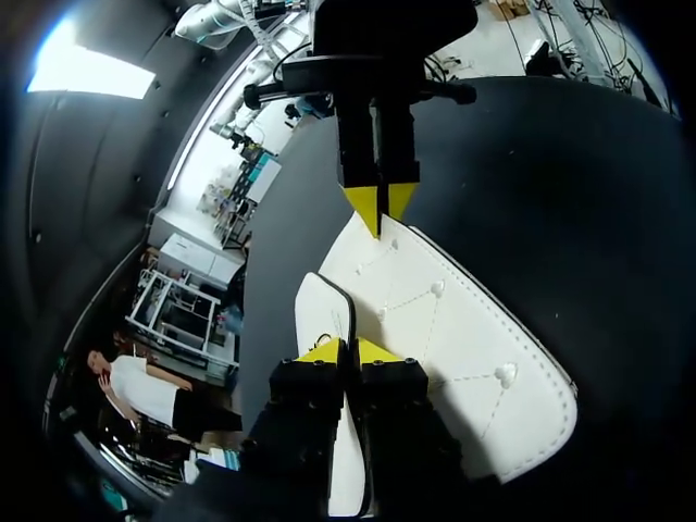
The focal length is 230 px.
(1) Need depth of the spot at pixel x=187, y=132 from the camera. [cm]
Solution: 375.8 cm from the camera.
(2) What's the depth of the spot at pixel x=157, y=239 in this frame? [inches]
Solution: The depth is 166.0 in.
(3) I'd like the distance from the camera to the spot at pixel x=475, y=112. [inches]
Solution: That's 7.7 in.
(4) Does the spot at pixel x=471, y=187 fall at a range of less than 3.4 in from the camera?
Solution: No.
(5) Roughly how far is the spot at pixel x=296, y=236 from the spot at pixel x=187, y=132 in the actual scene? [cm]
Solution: Just about 564.9 cm.
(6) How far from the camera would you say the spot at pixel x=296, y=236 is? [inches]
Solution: The camera is 19.2 in from the spot at pixel x=296, y=236.
